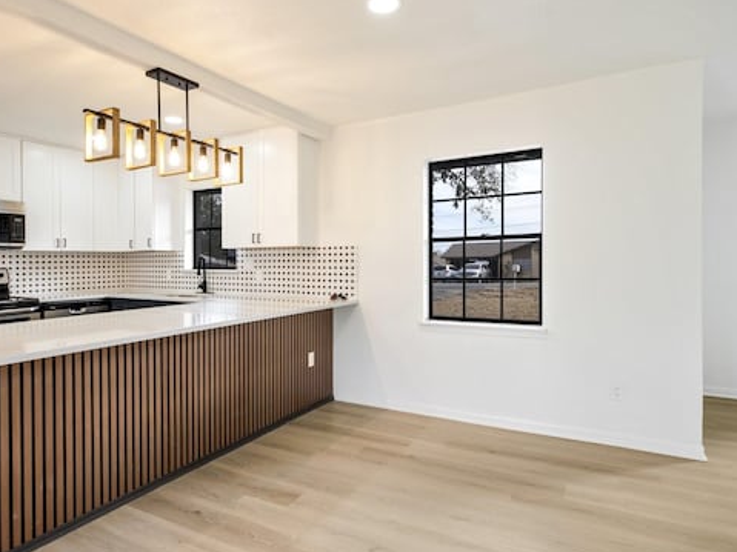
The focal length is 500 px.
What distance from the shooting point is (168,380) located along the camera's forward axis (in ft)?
9.11

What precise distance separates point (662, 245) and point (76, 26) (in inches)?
138

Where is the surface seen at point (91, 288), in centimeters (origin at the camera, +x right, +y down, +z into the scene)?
(-318, 14, 560)

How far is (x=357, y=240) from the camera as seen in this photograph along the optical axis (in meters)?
4.31

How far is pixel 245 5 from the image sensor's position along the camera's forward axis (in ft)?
7.57

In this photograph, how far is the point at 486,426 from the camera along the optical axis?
3771mm

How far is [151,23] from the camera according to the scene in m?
2.45

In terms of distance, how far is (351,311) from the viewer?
4390 millimetres

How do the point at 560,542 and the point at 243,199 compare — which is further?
the point at 243,199

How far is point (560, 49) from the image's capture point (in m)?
2.90

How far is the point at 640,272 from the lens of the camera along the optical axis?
329 cm

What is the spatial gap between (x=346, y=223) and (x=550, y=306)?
179cm

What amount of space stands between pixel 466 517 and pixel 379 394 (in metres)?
1.86

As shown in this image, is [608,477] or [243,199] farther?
[243,199]

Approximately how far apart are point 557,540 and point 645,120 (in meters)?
2.55

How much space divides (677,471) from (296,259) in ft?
10.6

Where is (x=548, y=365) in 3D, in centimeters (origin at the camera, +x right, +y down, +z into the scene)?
(127, 63, 360)

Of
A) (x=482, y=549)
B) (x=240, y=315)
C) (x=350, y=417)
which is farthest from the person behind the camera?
(x=350, y=417)

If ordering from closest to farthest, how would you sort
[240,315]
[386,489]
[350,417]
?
[386,489] < [240,315] < [350,417]

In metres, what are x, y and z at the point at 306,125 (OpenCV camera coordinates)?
(-0.51, -1.25, 4.10)

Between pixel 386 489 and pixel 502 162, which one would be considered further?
pixel 502 162

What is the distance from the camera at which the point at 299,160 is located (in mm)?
4217

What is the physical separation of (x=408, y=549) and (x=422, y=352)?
1986 mm
